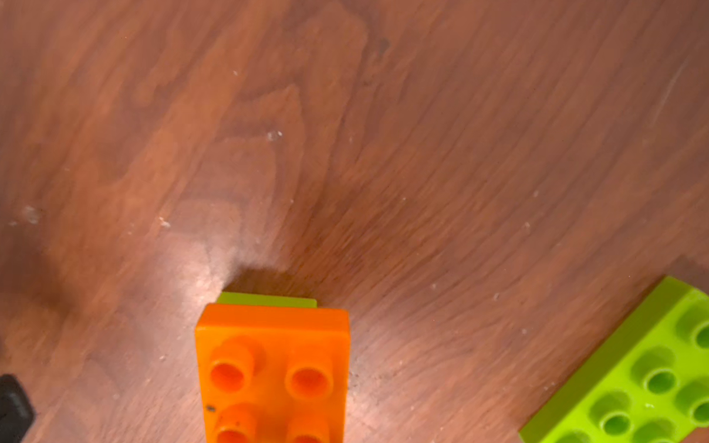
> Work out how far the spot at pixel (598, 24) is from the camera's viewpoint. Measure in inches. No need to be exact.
5 inches
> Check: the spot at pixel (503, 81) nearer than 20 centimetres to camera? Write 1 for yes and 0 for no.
1
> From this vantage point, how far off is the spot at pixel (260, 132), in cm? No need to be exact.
11 centimetres
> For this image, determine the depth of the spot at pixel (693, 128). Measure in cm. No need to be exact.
12 centimetres
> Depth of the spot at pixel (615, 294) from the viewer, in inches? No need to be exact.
5 inches
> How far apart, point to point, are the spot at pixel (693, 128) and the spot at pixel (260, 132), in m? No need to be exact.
0.11 metres
